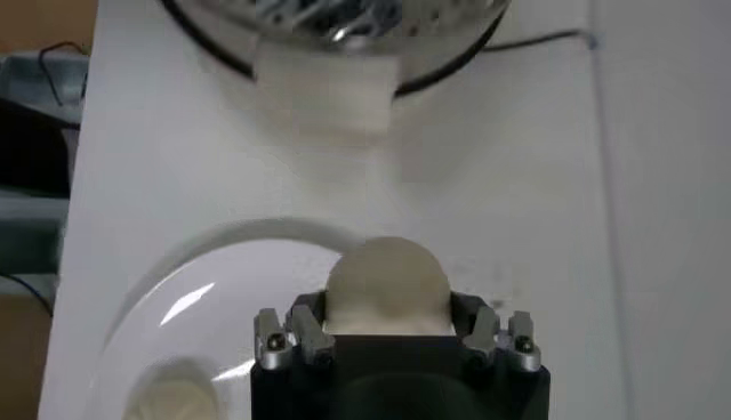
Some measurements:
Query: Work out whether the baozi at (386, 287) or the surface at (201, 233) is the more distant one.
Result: I'd go with the surface at (201, 233).
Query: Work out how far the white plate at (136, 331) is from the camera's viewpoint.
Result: The white plate at (136, 331) sits about 34.2 cm away.
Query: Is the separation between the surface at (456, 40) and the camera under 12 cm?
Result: No.
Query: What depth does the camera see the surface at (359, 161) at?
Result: Somewhere near 42.0 cm.
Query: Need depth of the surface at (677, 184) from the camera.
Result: 46.7 cm.
